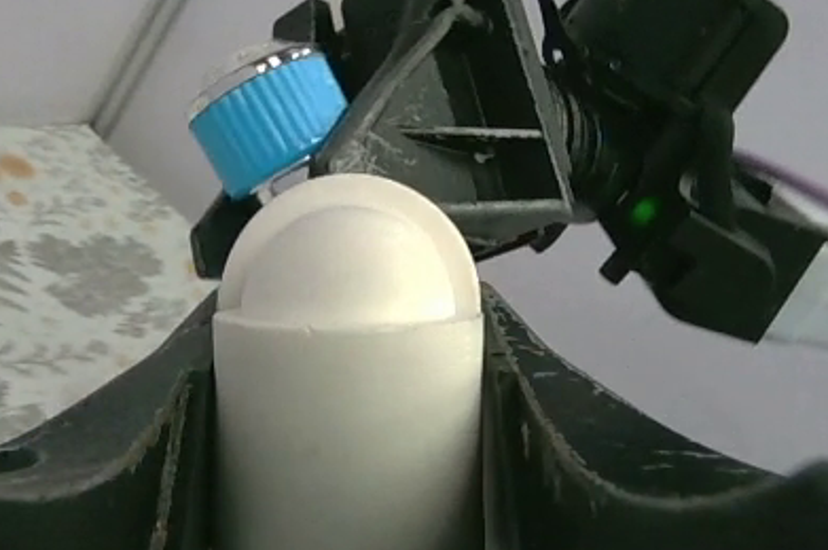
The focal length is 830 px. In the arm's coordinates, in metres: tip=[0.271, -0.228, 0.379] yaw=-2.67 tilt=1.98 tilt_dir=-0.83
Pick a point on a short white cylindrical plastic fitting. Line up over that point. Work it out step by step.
Short white cylindrical plastic fitting: pixel (346, 324)
Spot straight below the gripper: below the image
Error right in the image ≈ -0.012 m
Error up in the image ≈ -0.041 m, ignoring height (the point only appears above the landing spot because of the viewpoint)
Image right, in the arm's axes = (cos(yaw), sin(yaw)) = (cos(-2.67), sin(-2.67)) = (-0.891, -0.454)
Image up, in the arm's axes = (-sin(yaw), cos(yaw)) = (0.454, -0.891)
Move = error right · image right + error up · image up = -0.012 · (-0.891, -0.454) + (-0.041) · (0.454, -0.891) = (-0.008, 0.042) m
Goal = tip + move = (0.271, -0.228) + (-0.008, 0.042) = (0.263, -0.186) m
Distance to move = √((-0.008)² + 0.042²) = 0.043 m
Lined up before the move (within 0.02 m)? 0.043 ≥ 0.02, so no
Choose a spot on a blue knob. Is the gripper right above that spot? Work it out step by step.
Blue knob: pixel (270, 111)
Spot straight below the gripper: below the image
Error right in the image ≈ -0.029 m
Error up in the image ≈ 0.051 m
Image right, in the arm's axes = (cos(yaw), sin(yaw)) = (cos(-2.67), sin(-2.67)) = (-0.891, -0.454)
Image up, in the arm's axes = (-sin(yaw), cos(yaw)) = (0.454, -0.891)
Move = error right · image right + error up · image up = -0.029 · (-0.891, -0.454) + 0.051 · (0.454, -0.891) = (0.049, -0.032) m
Goal = tip + move = (0.271, -0.228) + (0.049, -0.032) = (0.320, -0.260) m
Distance to move = √(0.049² + (-0.032)²) = 0.059 m
Lined up (within 0.02 m)? 0.059 ≥ 0.02, so no
